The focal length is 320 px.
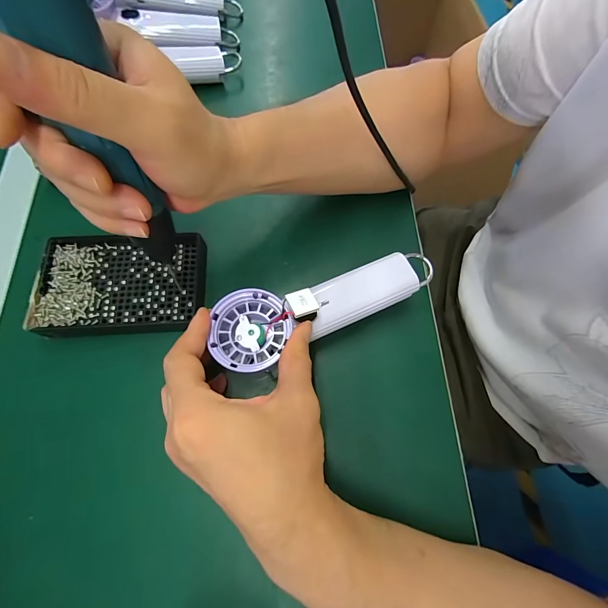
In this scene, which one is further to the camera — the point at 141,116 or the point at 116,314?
the point at 116,314

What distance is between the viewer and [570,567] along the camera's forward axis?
29.51 inches

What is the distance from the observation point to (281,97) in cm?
40.8

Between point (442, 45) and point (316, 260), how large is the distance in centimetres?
148.8

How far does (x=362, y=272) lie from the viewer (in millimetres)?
271

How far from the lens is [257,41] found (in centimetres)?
43.6

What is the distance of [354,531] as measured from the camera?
0.586 ft

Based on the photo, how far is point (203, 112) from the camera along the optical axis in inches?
7.02

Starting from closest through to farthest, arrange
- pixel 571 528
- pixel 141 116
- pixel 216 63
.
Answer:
pixel 141 116 < pixel 216 63 < pixel 571 528

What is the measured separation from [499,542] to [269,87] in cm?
113.6

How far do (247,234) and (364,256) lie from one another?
0.441 ft

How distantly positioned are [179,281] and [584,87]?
33.2 cm

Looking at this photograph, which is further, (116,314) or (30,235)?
(30,235)

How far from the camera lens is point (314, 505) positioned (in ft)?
0.569

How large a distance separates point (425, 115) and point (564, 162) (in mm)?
116

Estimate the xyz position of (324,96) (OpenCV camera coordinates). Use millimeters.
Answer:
(18, -172, 269)

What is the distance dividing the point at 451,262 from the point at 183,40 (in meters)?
0.439

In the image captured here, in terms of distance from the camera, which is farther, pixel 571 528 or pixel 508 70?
pixel 571 528

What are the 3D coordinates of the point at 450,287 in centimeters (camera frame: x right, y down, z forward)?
(20.4, -2.3, 44.1)

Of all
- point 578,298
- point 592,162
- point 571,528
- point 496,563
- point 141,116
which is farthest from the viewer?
point 571,528

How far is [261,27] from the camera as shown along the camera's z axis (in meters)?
0.452

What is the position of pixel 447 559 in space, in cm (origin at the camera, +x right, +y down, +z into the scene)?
(8.8, 15.7, 19.3)

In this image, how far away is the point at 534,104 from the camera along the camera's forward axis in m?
0.237
